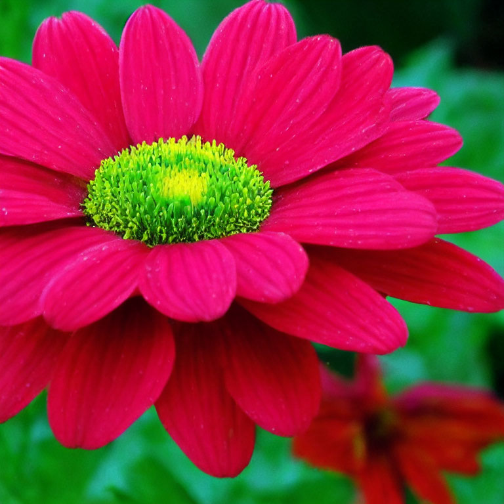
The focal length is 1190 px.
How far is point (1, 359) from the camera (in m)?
0.132
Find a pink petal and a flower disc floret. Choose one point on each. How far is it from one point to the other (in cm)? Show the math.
Pink petal: at (352, 211), depth ≈ 13.4 cm
Flower disc floret: at (177, 193), depth ≈ 15.2 cm
Gap across the image ≈ 2.1 cm
Depth gap = 15.2 − 13.4 = 1.8 cm
Total distance = √(gap across the image² + depth gap²) = √(2.1² + 1.8²) = 2.8 cm
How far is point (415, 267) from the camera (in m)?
0.139
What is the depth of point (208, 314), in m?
0.120
